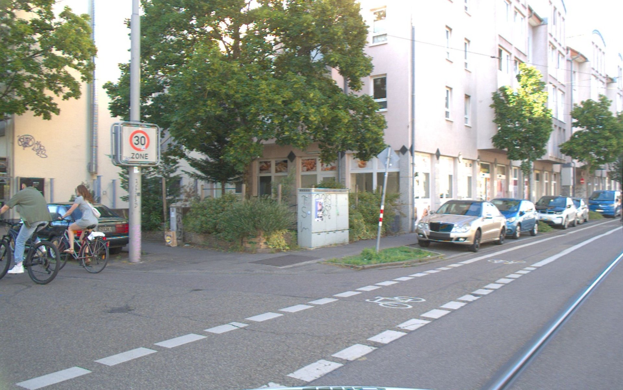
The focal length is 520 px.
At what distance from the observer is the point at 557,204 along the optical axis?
2714cm

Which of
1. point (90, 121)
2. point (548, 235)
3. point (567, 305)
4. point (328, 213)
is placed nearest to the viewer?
point (567, 305)

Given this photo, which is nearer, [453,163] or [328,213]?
[328,213]

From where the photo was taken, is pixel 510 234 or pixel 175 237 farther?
pixel 510 234

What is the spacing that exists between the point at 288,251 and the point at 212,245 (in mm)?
2537

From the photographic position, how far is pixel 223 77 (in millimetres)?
14758

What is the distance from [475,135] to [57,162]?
21589 millimetres

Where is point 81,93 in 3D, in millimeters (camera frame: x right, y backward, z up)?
(-10948, -24360, 4353)

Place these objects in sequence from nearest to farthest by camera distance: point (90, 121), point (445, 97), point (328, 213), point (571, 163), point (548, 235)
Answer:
point (328, 213), point (548, 235), point (445, 97), point (90, 121), point (571, 163)

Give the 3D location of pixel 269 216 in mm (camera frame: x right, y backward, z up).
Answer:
(-1253, -13798, -620)

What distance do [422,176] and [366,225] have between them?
6.44m

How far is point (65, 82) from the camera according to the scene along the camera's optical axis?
24.1 metres

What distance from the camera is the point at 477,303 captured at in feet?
24.6

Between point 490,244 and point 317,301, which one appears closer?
point 317,301

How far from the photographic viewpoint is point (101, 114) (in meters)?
28.6

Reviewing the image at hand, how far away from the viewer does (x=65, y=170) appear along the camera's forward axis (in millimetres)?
27155

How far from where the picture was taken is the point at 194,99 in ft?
48.7

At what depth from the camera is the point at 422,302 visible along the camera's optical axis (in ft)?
24.7

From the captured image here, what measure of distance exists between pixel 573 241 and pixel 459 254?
576cm

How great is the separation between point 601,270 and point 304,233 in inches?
293

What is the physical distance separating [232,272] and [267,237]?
3.15 meters

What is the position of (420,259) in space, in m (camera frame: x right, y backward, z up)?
(2.53, -12.80, -1.56)

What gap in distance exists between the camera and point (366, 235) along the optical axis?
17.8m
